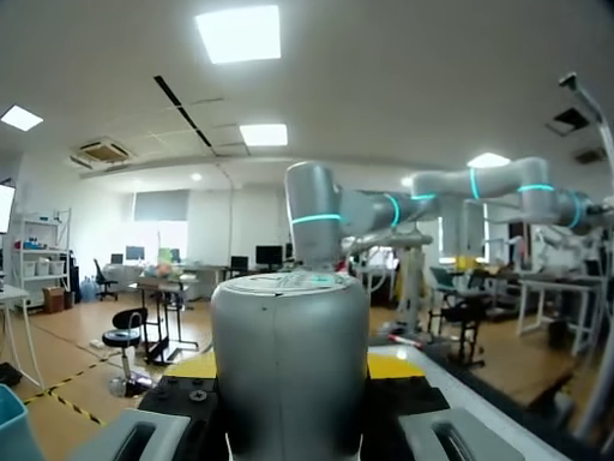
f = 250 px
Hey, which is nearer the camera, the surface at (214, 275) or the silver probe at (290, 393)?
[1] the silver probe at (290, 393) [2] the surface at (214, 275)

1

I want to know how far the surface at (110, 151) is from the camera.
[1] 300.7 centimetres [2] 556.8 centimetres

1

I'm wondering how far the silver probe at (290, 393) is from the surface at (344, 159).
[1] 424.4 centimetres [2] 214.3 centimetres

1

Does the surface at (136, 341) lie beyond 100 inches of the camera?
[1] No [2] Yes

1

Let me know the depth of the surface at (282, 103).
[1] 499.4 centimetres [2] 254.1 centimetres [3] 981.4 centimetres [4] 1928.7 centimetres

2

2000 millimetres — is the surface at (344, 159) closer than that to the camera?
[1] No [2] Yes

1

